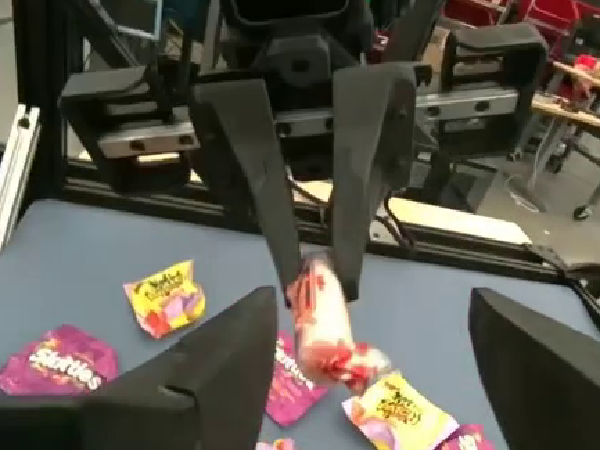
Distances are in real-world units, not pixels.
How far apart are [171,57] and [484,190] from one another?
179.4cm

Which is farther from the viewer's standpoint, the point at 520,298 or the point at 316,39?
the point at 520,298

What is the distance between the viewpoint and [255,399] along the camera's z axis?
0.087 m

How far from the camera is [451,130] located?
19.9 centimetres

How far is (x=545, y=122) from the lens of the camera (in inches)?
149.75

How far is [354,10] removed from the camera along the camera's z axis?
17.4cm

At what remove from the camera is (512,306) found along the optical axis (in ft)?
0.298

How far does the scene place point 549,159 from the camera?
3865 mm

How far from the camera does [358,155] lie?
15.3cm

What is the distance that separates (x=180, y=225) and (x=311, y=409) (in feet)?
0.886

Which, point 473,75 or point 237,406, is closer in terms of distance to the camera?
point 237,406

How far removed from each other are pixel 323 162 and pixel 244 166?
2.14 inches

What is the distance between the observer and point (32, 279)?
1.377 feet

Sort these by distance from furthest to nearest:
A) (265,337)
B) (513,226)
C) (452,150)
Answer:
(513,226)
(452,150)
(265,337)

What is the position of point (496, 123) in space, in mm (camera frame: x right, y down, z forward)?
(88, -45, 193)

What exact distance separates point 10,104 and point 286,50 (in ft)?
9.261

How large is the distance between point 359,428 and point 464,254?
356mm

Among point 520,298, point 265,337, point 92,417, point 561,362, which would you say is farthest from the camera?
point 520,298

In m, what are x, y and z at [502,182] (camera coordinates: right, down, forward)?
(1.640, -0.348, 3.511)

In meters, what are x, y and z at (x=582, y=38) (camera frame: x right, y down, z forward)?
(2.471, -1.638, 3.717)

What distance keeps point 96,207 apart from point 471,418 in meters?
0.458

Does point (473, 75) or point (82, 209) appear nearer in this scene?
point (473, 75)

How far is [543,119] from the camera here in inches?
150.64
